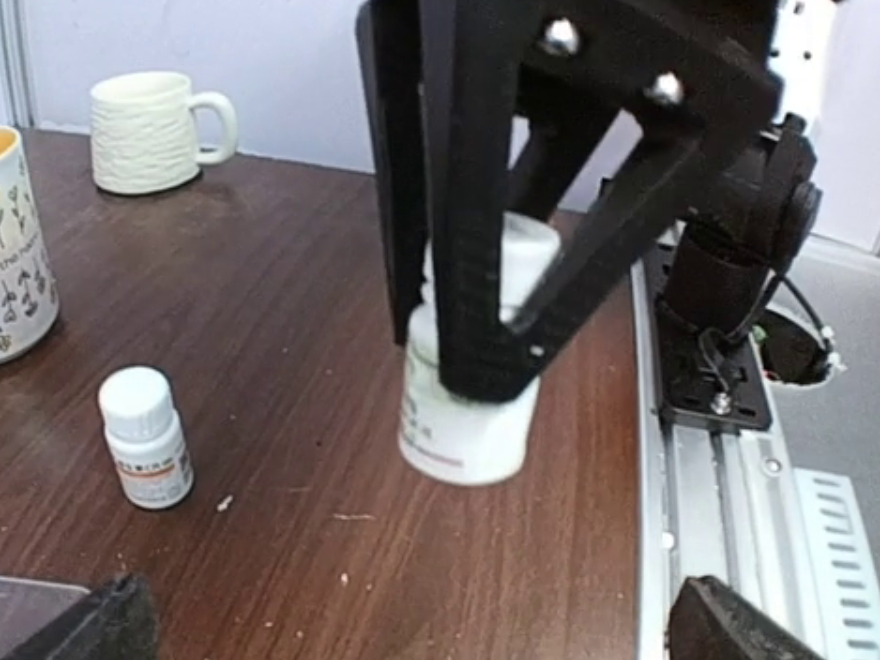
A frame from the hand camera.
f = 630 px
> If I poke the white vial at (143, 430) on its left side, will it slide toward the centre of the photo?
yes
> From the camera's viewpoint, would 'go left of the white vial at (143, 430)' be a good hint for finding the white bottle at (464, 443)?
no
> Consider two claims. First: the white vial at (143, 430) is farther from the lens than the white bottle at (464, 443). Second: the white bottle at (464, 443) is farther from the lens than the white vial at (143, 430). Which one is wrong, the first claim or the second claim?
the second claim
